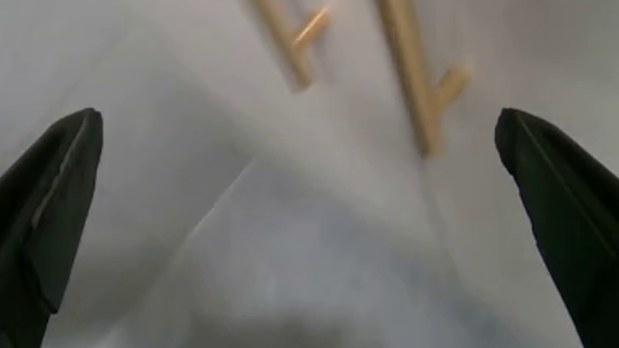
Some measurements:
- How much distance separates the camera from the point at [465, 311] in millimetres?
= 793
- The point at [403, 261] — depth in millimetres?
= 844
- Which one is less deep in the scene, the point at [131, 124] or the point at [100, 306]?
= point at [131, 124]
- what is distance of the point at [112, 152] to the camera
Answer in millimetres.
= 745
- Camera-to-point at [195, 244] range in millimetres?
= 959
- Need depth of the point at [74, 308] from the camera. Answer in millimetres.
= 855
